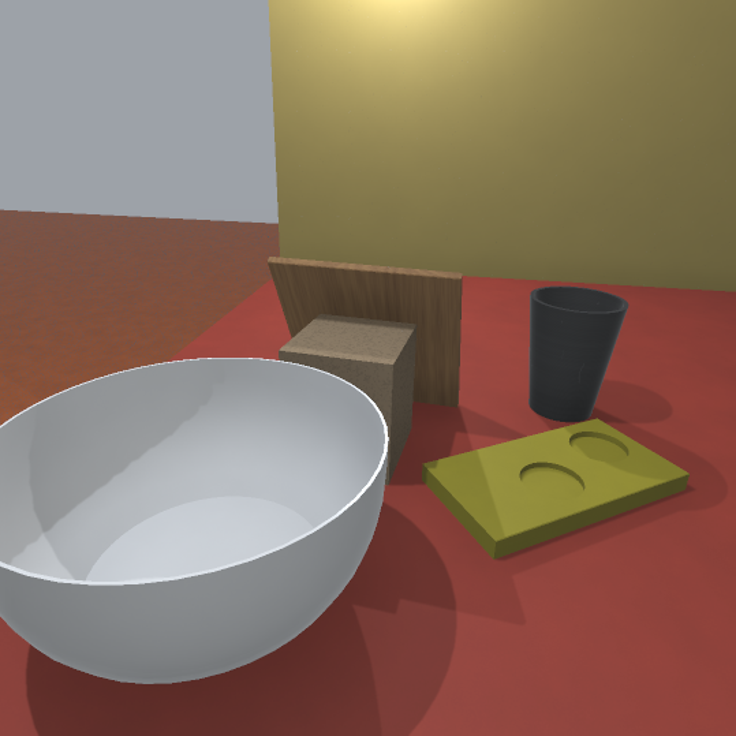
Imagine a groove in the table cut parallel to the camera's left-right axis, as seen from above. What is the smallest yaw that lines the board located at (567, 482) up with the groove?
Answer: Approx. 24 deg.
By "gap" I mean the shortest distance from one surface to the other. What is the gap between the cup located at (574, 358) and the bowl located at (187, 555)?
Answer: Approx. 7in.
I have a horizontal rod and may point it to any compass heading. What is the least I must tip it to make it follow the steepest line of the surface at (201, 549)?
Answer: Approx. 0 deg.
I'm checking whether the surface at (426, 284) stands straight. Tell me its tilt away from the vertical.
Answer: Approx. 27 deg.
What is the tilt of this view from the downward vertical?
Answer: Approx. 66 deg.
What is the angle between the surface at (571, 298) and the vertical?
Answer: Approx. 7 deg.
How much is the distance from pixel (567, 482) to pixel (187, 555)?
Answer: Approx. 8in.
